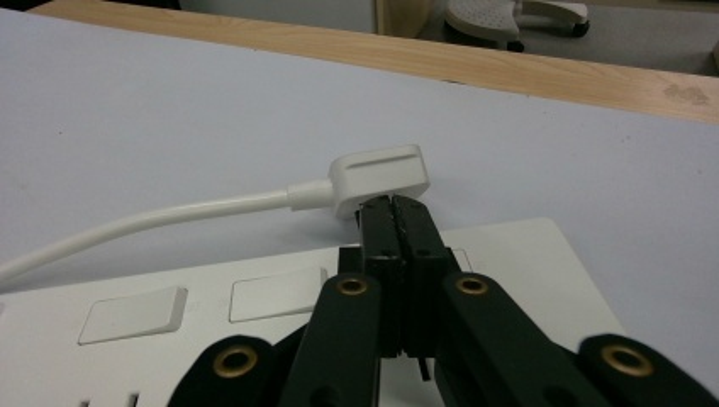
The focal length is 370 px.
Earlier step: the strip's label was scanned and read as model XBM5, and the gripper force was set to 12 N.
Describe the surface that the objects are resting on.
They are on a pale, smooth tabletop with a light wood-coloured edge.
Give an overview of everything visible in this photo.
A black two-fingered gripper reaches over a white power strip with rocker switches and slots. Just past its fingertips is a white plug with a thick white cable running off to the left. Beyond the table's wooden edge, part of a chair base with casters can be seen on the floor.
Let me check the distance from the plug located at 380,180 to the point at 594,182. Use millimeters. Digits only.
106
what depth is the point at 655,94 at
Use millimeters. Digits only.
247
which of the plug located at 380,180 and the point at 594,182 does the camera see from farther away
point at 594,182
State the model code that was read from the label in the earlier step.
XBM5
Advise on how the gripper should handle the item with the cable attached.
Grip it firmly by its rigid body rather than pulling on the cable.
